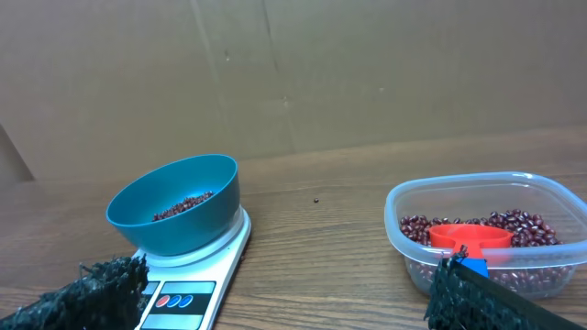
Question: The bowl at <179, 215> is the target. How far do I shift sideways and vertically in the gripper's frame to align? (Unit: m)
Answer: Move the gripper 0.118 meters to the left and 0.107 meters down.

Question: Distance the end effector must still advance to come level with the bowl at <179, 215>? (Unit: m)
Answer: The bowl at <179, 215> is 0.186 meters ahead.

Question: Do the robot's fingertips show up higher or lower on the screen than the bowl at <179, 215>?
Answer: In the photo, the robot's fingertips appear lower than the bowl at <179, 215>.

